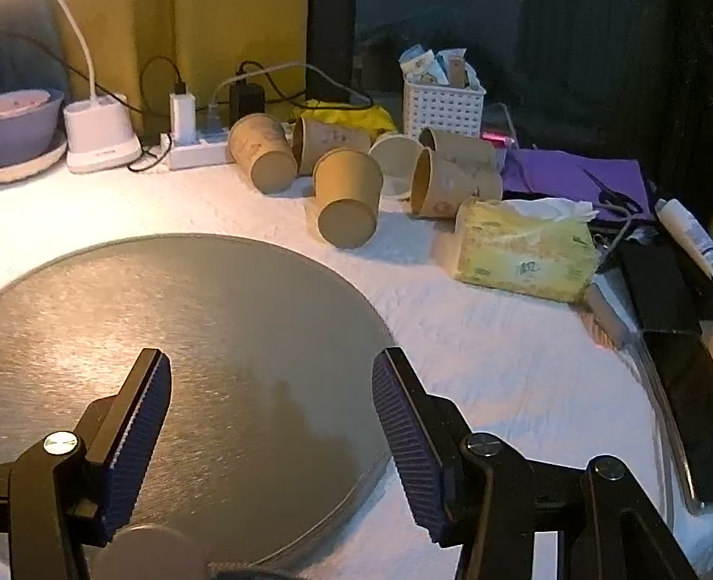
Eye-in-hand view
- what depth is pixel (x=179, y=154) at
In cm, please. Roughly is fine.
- It's 49 centimeters away.
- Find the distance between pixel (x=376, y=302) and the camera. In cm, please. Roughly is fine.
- It's about 34 centimeters away.
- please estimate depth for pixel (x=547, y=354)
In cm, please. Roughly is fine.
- Estimated at 31 centimeters.
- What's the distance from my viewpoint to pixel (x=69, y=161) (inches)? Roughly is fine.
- The camera is 18 inches from pixel (x=69, y=161).
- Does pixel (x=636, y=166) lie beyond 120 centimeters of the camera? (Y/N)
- N
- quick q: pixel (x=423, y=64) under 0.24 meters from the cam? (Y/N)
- N
